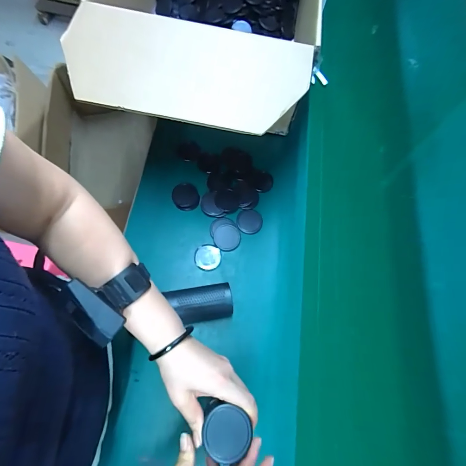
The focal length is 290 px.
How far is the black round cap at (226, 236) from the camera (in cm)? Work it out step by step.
Edges: (212, 237), (241, 237)
Actual size ≈ 5.6 cm
Size in the image = 241 - 212 = 29 px
Depth = focal length * actual size / size in the image = 290 * 5.6 / 29 = 56.0 cm
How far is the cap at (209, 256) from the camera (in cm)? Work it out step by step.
Edges: (193, 257), (221, 257)
Actual size ≈ 5.2 cm
Size in the image = 221 - 193 = 28 px
Depth = focal length * actual size / size in the image = 290 * 5.2 / 28 = 53.9 cm
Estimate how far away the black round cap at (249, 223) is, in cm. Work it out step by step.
Edges: (236, 221), (263, 221)
Actual size ≈ 5.3 cm
Size in the image = 263 - 236 = 27 px
Depth = focal length * actual size / size in the image = 290 * 5.3 / 27 = 56.9 cm
